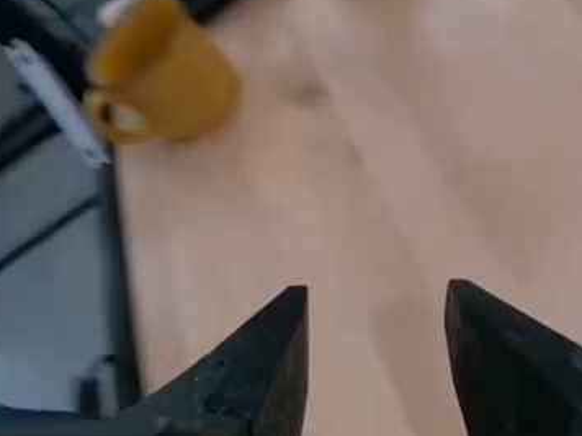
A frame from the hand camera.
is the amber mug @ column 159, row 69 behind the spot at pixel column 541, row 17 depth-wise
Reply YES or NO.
YES.
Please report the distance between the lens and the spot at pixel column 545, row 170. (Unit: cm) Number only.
32.8
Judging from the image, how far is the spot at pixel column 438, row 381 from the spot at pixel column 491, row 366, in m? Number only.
0.245
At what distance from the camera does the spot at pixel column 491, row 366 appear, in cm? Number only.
8.1
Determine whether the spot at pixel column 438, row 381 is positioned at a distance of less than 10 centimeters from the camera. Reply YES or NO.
NO.
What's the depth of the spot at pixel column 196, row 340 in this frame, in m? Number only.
0.417
